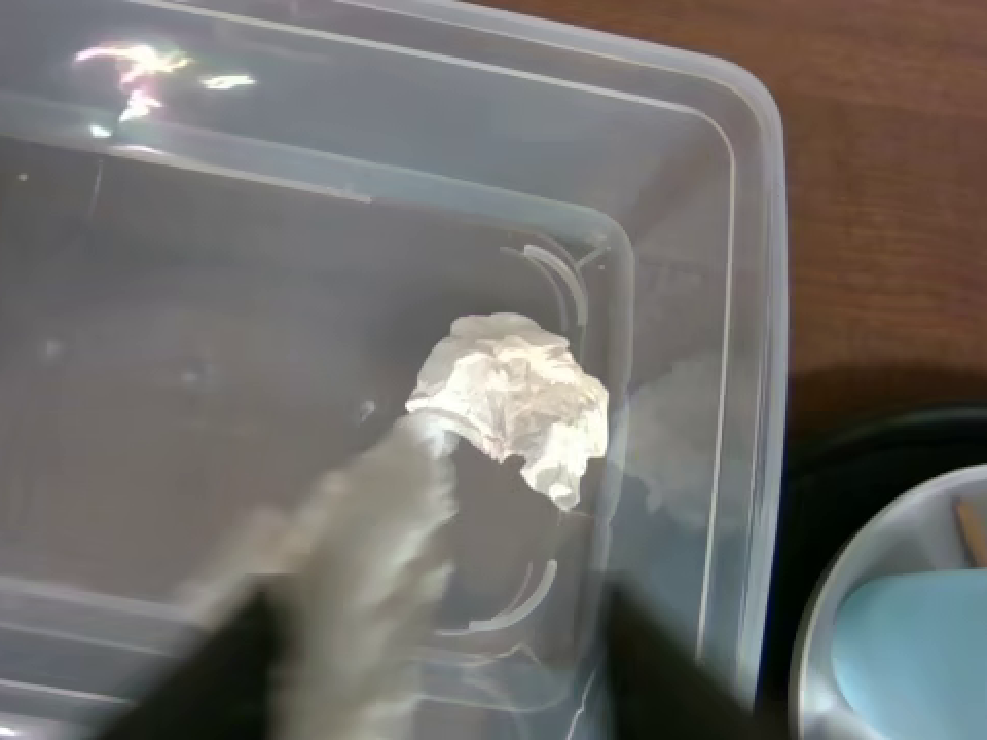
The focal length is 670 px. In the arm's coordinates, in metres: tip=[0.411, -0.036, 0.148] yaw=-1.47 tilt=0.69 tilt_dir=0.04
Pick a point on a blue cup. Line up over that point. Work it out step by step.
Blue cup: at (965, 648)
Spot straight below the gripper: (415, 559)
Offset right in the picture ≈ 0.143 m
Offset up in the picture ≈ -0.017 m
Picture right, in the arm's axes = (cos(yaw), sin(yaw)) = (cos(-1.47), sin(-1.47)) = (0.101, -0.995)
Picture up, in the arm's axes = (-sin(yaw), cos(yaw)) = (0.995, 0.101)
Move = offset right × picture right + offset up × picture up = 0.143 × (0.101, -0.995) + (-0.017) × (0.995, 0.101) = (-0.002, -0.144) m
Target = tip + move = (0.411, -0.036) + (-0.002, -0.144) = (0.409, -0.180) m
Distance to move = √((-0.002)² + (-0.144)²) = 0.144 m
Lined up to begin with (within 0.02 m)? 0.144 ≥ 0.02, so no
